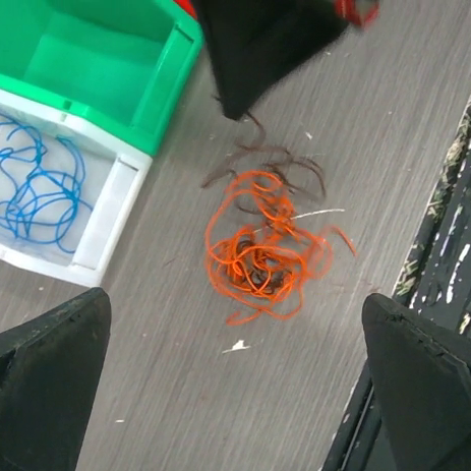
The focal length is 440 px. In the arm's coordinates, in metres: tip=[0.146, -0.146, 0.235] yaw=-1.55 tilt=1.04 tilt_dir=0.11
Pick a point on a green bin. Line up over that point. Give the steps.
Green bin: at (94, 56)
Where the gripper would land: (277, 311)
Gap right in the picture ~ -0.172 m
Gap up in the picture ~ 0.243 m
Picture right, in the arm's axes = (cos(yaw), sin(yaw)) = (cos(-1.55), sin(-1.55)) = (0.021, -1.000)
Picture up, in the arm's axes = (-sin(yaw), cos(yaw)) = (1.000, 0.021)
Move = gap right * picture right + gap up * picture up = -0.172 * (0.021, -1.000) + 0.243 * (1.000, 0.021) = (0.239, 0.177) m
Goal = tip + move = (0.146, -0.146) + (0.239, 0.177) = (0.385, 0.031) m
Distance to move = sqrt(0.239**2 + 0.177**2) = 0.297 m
Lined up before moving (within 0.02 m)? 0.297 >= 0.02, so no
